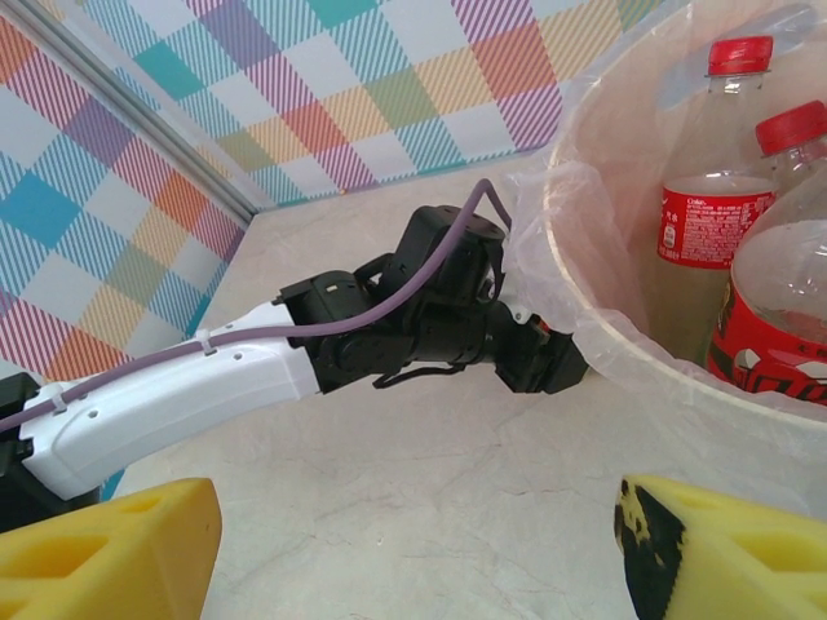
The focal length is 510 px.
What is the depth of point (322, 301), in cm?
35.1
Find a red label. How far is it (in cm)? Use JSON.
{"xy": [702, 226], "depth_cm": 30.1}
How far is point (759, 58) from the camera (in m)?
0.275
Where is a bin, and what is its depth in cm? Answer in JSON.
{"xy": [582, 257], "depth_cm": 24.9}
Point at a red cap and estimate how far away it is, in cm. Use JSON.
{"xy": [747, 54], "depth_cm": 27.6}
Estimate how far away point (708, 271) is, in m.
0.310
